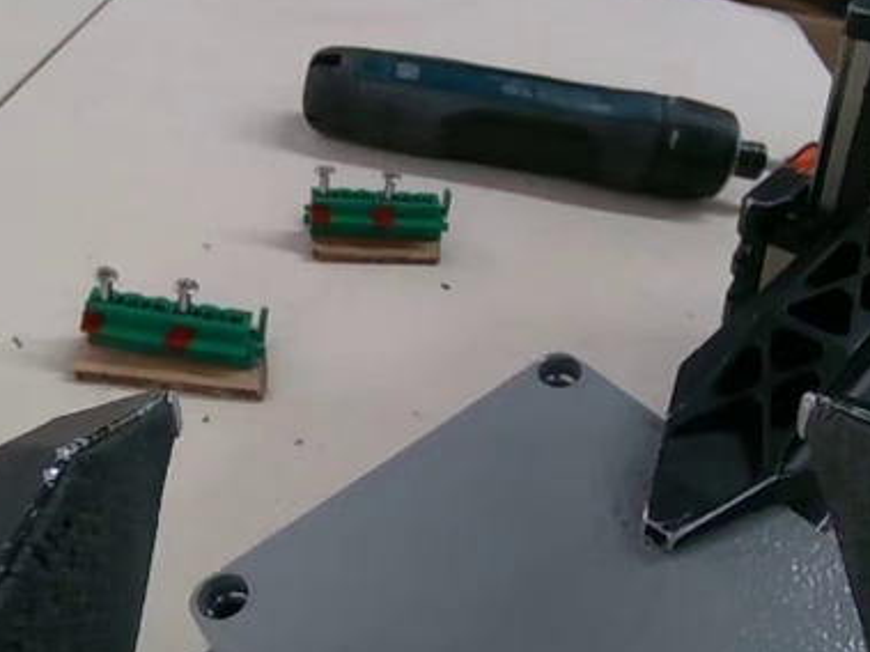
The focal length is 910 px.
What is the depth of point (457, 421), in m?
0.15
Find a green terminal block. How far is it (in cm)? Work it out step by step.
Pixel: (131, 322)
Endpoints: (86, 304), (265, 333)
Apparent size = sqrt((265 - 86)^2 + (333 - 304)^2) = 181 px
Real size ≈ 4.7 cm
Depth = focal length * real size / apparent size = 910 * 4.7 / 181 = 23.6 cm
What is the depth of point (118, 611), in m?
0.08
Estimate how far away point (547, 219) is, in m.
0.34
